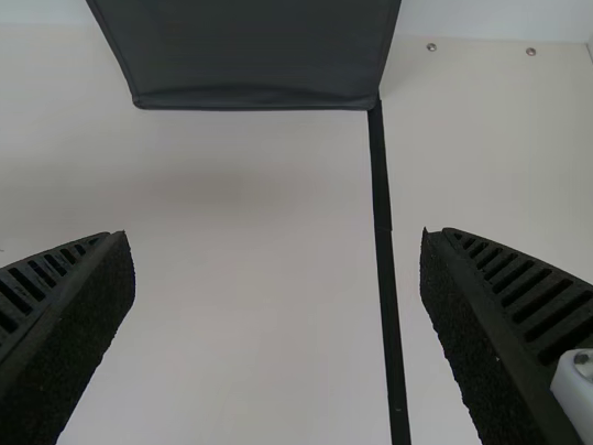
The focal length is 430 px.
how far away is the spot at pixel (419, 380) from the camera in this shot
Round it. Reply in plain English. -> The camera sees the spot at pixel (419, 380) at a depth of 0.41 meters.
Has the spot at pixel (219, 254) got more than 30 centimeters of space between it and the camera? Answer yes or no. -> Yes.
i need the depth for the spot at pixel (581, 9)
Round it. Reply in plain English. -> The distance from the camera to the spot at pixel (581, 9) is 0.54 meters.
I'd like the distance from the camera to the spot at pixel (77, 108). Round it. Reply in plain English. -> The camera sees the spot at pixel (77, 108) at a depth of 0.52 meters.
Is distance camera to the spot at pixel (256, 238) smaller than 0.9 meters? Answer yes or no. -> Yes.
